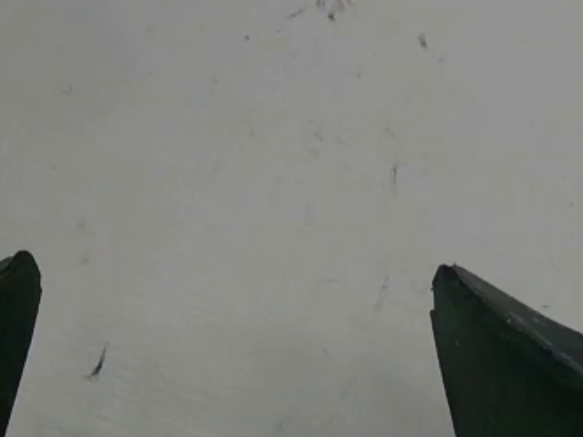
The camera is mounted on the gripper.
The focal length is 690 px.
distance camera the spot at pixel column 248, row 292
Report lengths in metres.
Approximately 0.256 metres
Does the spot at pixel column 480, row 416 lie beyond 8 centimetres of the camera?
Yes
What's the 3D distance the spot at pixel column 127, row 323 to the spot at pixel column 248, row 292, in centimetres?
Approximately 4.6 centimetres
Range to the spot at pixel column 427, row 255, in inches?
Approximately 11.1 inches
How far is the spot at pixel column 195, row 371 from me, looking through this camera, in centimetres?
Approximately 23.6 centimetres
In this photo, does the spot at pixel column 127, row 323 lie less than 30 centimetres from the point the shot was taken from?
Yes
